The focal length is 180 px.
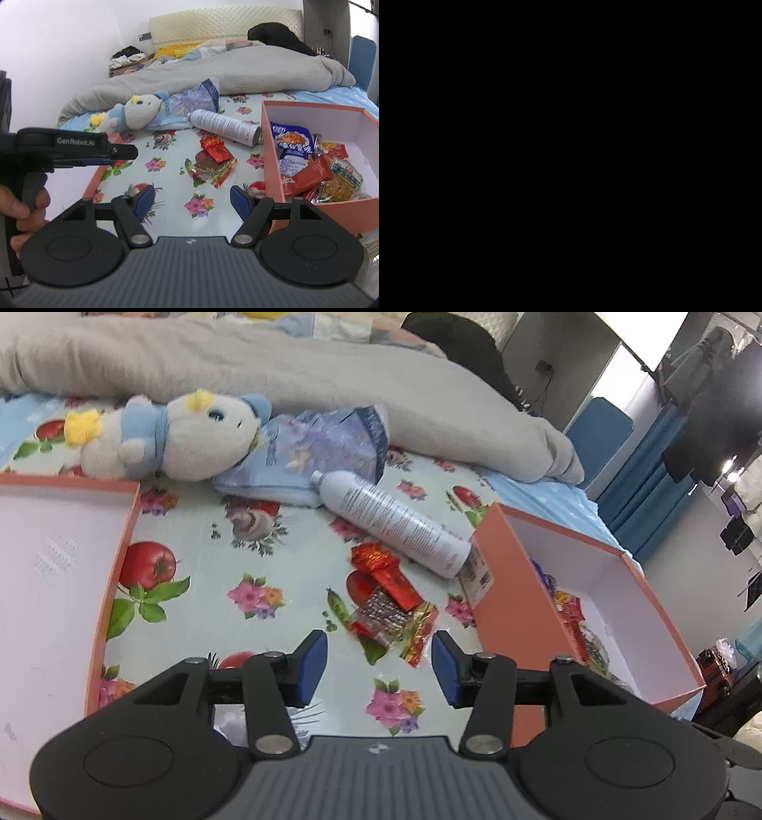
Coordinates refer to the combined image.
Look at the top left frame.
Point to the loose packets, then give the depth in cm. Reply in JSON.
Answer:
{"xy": [213, 163], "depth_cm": 40.6}

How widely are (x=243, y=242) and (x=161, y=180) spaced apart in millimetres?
358

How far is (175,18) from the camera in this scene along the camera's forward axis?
1.620 m

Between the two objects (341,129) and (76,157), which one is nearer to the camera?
(76,157)

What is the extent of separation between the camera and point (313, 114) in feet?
1.232

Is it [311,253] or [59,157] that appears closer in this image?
[311,253]

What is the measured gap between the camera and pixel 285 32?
0.921m

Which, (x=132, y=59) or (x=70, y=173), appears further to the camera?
(x=132, y=59)

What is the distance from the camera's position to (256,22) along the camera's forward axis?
58.64 inches

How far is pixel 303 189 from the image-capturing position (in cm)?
27.2

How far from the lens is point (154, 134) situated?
0.564m

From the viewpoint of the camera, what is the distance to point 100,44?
1528 mm

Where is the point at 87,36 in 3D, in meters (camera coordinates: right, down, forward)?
(-1.078, -1.135, 1.299)

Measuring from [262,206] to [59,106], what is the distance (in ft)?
5.146

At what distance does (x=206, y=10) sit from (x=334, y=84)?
5.140 feet

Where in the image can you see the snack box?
(268, 151)

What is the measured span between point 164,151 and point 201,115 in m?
0.149

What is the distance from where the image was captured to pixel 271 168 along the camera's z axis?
27.3 centimetres

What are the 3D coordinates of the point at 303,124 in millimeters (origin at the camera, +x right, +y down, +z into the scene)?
(295, -59, 398)
